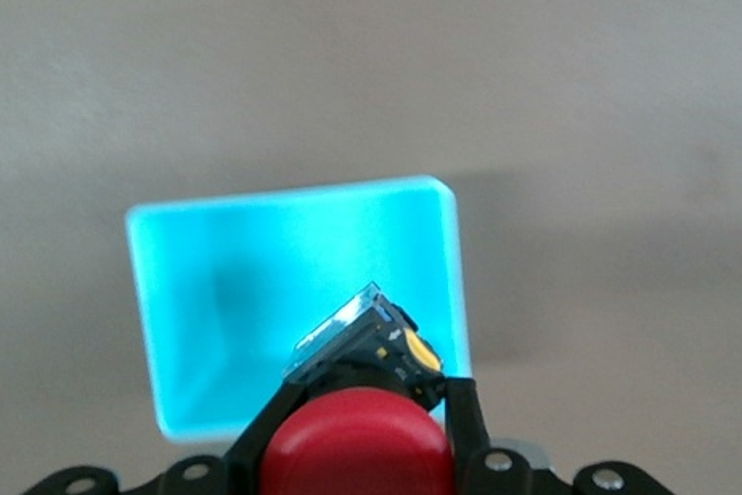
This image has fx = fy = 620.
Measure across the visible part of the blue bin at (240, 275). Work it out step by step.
Physical size ≈ 14.9 cm
Opposite edges: (143, 326), (461, 293)
Apparent size = √((461 - 143)² + (326 - 293)²) = 320 px
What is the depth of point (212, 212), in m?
0.35
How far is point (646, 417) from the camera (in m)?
0.36
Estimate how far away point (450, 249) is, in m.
0.29
